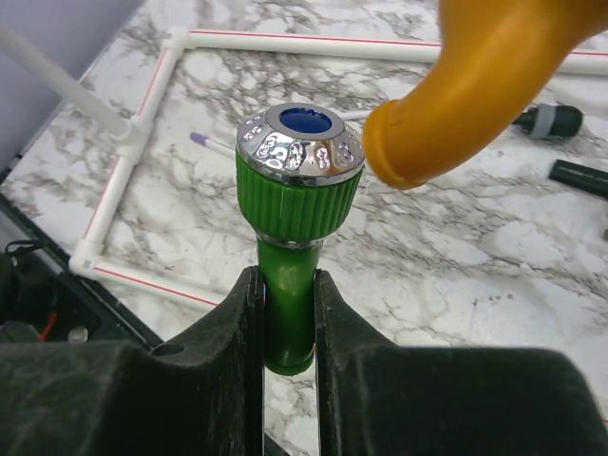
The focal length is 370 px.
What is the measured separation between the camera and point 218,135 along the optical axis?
1.762 ft

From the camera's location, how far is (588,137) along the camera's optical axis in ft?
1.37

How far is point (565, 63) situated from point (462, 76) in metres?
0.50

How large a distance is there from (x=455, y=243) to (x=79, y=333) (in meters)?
0.50

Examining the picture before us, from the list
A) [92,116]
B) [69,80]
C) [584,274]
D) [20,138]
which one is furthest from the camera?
[20,138]

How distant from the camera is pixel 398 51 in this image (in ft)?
1.63

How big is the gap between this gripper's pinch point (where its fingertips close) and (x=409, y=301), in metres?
0.30

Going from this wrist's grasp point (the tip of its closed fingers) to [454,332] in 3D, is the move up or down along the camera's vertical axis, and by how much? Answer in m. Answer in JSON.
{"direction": "down", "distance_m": 0.089}

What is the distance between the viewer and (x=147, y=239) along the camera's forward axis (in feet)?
1.70

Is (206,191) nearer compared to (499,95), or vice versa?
(499,95)

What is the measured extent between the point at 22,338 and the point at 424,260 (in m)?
0.56

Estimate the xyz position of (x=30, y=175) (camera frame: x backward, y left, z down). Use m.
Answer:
(-0.607, 0.456, -0.091)

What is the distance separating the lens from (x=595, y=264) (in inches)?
15.00

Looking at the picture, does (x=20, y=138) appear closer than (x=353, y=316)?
No

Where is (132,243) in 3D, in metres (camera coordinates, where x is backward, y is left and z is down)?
(-0.522, 0.246, 0.018)

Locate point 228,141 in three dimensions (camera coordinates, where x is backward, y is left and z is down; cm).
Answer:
(-53.0, 11.2, -12.8)

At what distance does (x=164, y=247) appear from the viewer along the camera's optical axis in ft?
1.67

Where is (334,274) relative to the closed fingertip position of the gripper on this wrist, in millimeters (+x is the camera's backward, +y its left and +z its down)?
(-294, -39, 32)

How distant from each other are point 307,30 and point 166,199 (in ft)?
1.06

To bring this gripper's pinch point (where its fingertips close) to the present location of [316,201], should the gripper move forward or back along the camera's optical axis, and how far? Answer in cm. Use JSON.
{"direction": "back", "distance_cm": 4.6}

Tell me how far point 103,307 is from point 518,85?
0.56 m

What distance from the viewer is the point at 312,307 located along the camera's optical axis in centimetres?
10.2

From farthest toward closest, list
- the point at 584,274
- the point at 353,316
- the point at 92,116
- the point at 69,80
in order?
the point at 92,116 → the point at 69,80 → the point at 584,274 → the point at 353,316

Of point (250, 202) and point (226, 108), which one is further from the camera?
point (226, 108)

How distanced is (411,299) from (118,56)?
2.032 feet

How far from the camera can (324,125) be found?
107 millimetres

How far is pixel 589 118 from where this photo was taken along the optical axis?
0.42 metres
